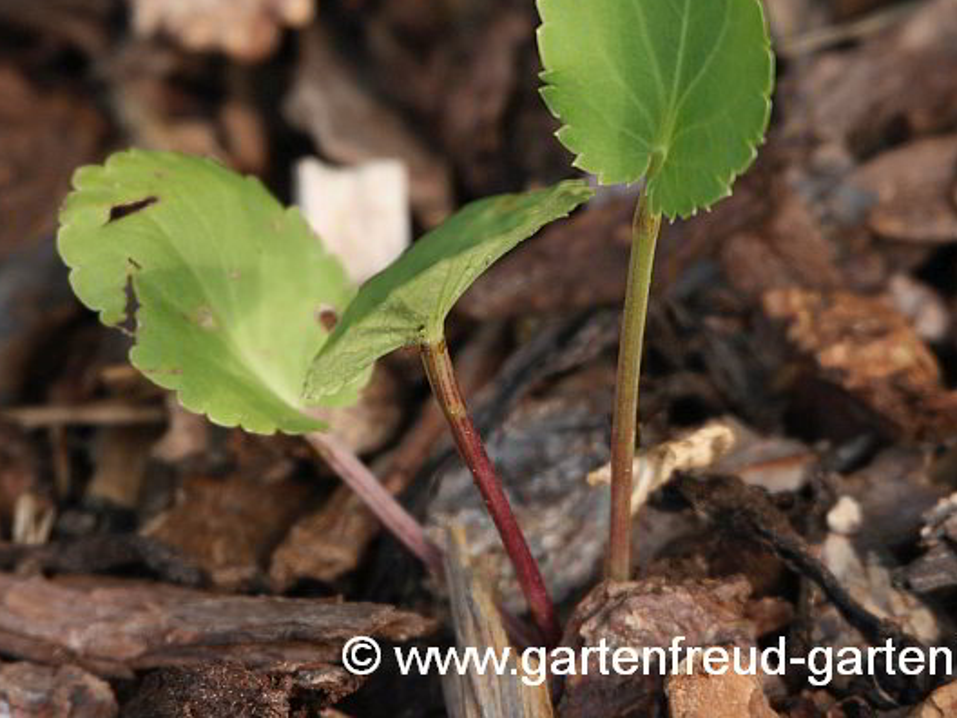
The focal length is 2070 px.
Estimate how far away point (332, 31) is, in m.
0.305
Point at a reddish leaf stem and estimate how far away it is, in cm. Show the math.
Location: (490, 486)
Opposite edges: (428, 345), (555, 642)
Size in the image = sqrt((555 - 428)^2 + (642 - 345)^2) = 323 px
Real size: about 3.0 cm
Depth = focal length * real size / size in the image = 2070 * 3.0 / 323 = 19.2 cm
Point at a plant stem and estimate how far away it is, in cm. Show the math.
Location: (631, 388)
Opposite edges: (617, 581), (642, 189)
Size in the image = sqrt((642 - 617)^2 + (581 - 189)^2) = 393 px
Real size: about 3.6 cm
Depth = focal length * real size / size in the image = 2070 * 3.6 / 393 = 19.0 cm
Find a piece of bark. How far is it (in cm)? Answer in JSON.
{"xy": [147, 620], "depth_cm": 21.2}
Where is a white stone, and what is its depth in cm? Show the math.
Location: (357, 211)
Opposite edges: (307, 158), (397, 254)
Size in the image = sqrt((397 - 307)^2 + (254 - 158)^2) = 132 px
Real size: about 1.7 cm
Depth = focal length * real size / size in the image = 2070 * 1.7 / 132 = 26.7 cm
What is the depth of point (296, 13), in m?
0.295
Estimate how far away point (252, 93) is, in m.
0.302
